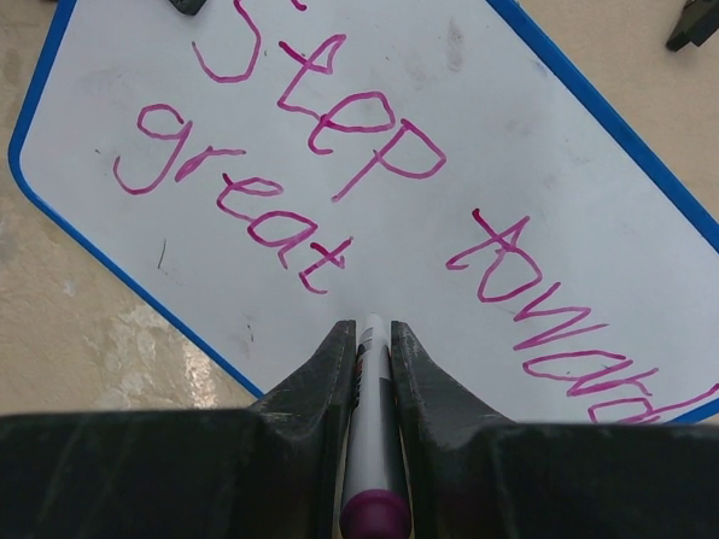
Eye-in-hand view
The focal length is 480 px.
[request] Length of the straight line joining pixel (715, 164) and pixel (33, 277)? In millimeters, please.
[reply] 414 mm
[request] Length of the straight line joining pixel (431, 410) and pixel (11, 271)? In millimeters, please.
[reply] 261 mm
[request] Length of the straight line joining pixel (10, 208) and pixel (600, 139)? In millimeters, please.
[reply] 285 mm
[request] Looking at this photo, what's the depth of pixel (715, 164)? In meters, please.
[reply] 0.297 m
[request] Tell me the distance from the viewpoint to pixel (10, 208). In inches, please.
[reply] 10.1 in
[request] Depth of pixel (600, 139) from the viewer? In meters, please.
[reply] 0.160 m
